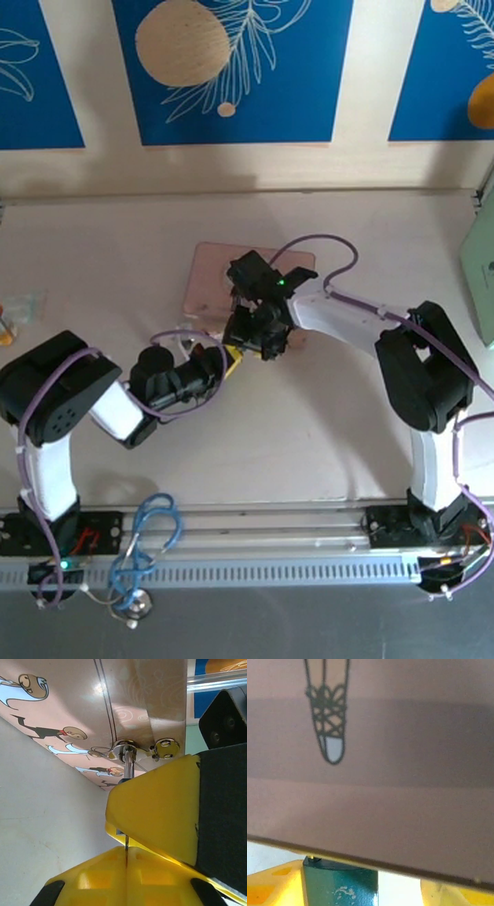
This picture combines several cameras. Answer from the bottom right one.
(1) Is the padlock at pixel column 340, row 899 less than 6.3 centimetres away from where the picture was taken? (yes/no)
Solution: No.
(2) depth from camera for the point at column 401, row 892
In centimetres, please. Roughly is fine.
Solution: 15
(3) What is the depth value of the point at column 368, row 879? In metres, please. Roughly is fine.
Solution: 0.08
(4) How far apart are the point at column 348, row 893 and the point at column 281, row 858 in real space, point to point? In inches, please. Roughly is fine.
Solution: 5
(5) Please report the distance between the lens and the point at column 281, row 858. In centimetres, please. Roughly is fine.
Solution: 18
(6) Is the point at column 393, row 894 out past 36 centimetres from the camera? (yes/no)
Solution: No.
